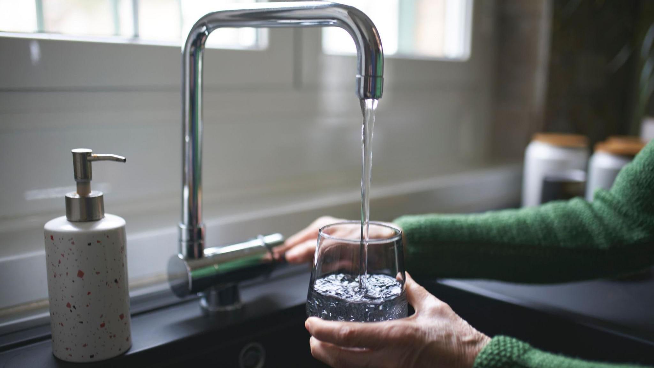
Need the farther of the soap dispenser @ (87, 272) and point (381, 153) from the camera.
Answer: Point (381, 153)
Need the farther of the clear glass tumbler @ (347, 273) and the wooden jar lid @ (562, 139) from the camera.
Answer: The wooden jar lid
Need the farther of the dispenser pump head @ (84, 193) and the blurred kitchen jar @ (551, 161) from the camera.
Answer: The blurred kitchen jar
